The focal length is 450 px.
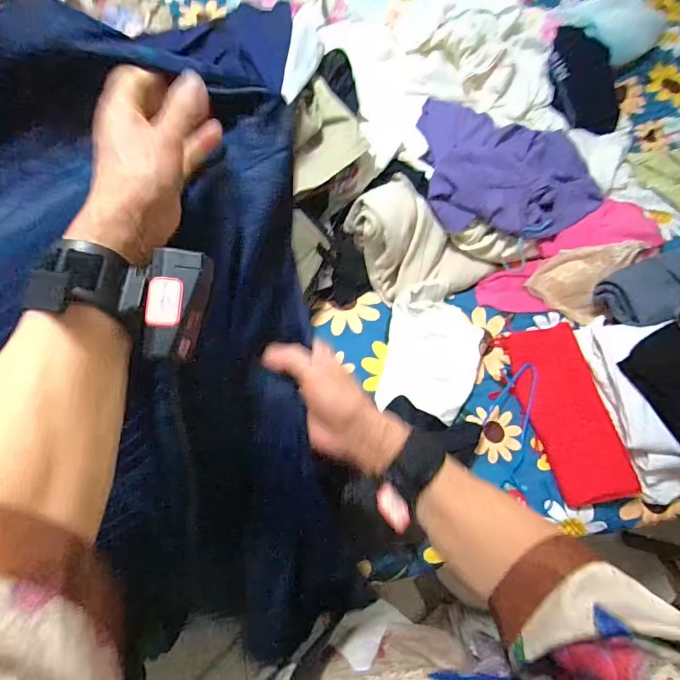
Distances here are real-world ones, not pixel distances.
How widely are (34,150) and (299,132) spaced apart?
1.732 ft

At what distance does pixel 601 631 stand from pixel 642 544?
3.986ft

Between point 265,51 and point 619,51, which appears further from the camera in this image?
point 619,51

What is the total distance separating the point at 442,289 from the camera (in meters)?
0.938

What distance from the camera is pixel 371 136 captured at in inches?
36.67

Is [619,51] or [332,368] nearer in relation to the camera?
[332,368]

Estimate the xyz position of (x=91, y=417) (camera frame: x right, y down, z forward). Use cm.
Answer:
(-12.9, 4.0, 23.2)

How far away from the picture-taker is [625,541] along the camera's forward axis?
4.156 ft

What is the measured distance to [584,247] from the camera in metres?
0.945

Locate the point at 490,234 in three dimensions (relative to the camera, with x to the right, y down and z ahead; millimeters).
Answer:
(315, -220, 933)

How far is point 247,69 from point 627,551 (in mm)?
1521

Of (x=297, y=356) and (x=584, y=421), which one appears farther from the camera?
(x=584, y=421)

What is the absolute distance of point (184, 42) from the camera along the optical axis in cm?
82.5

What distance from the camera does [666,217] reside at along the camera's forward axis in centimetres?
110.7

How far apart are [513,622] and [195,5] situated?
161.1cm

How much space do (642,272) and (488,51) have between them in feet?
1.958

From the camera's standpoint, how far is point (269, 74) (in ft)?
2.400

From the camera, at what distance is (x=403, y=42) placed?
1.024 meters

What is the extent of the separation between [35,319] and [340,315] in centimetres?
73.4

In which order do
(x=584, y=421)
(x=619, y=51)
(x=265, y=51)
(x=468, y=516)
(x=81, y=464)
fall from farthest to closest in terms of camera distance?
(x=619, y=51), (x=584, y=421), (x=265, y=51), (x=468, y=516), (x=81, y=464)

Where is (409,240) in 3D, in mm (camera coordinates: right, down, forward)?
(139, -198, 892)

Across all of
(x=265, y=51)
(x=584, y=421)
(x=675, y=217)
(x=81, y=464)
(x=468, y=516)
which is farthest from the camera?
(x=675, y=217)

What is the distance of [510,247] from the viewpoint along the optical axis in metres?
0.977
